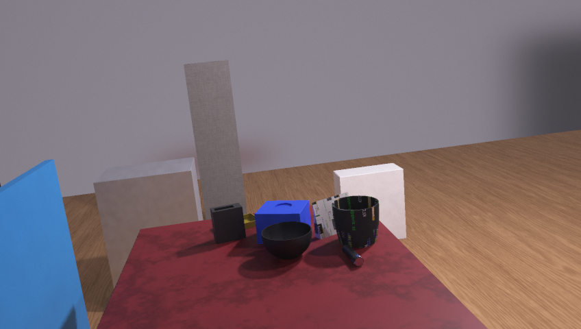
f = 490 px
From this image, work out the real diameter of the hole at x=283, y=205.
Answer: 1.5 in.
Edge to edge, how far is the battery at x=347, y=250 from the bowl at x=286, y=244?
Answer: 2.4 in.
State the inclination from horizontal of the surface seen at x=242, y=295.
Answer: 0 degrees.
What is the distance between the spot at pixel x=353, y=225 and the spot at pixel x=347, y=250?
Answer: 2.1 in.
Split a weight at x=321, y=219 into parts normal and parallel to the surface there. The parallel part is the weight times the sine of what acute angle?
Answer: 75 degrees.
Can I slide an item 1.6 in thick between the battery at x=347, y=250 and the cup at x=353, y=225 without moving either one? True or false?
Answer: False.
